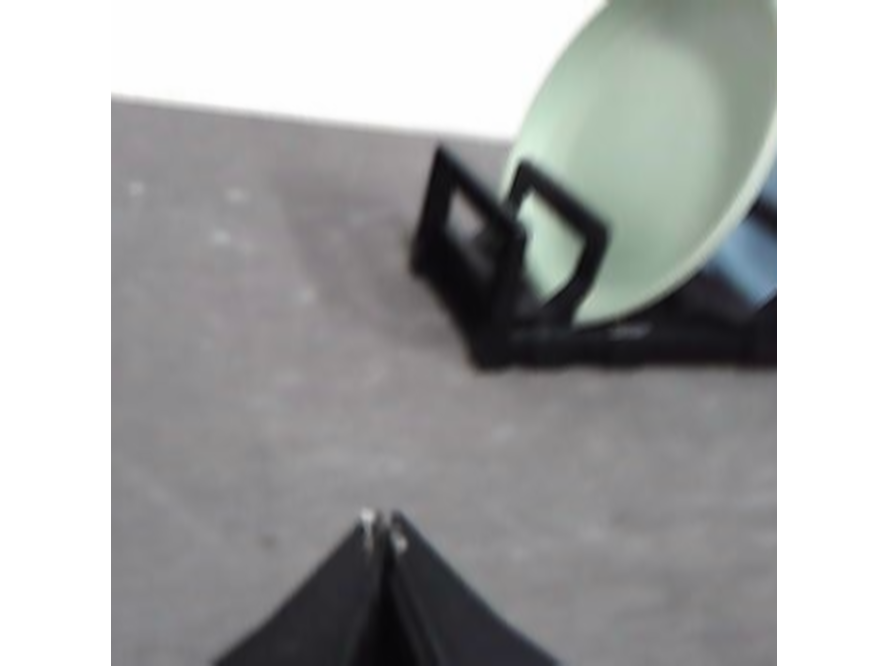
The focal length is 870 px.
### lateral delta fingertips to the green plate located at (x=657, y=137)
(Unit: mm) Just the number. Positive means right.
+148

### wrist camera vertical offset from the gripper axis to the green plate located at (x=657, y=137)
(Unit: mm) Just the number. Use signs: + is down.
-23

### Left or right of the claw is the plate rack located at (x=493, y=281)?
right

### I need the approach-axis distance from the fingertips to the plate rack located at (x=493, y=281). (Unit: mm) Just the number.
308

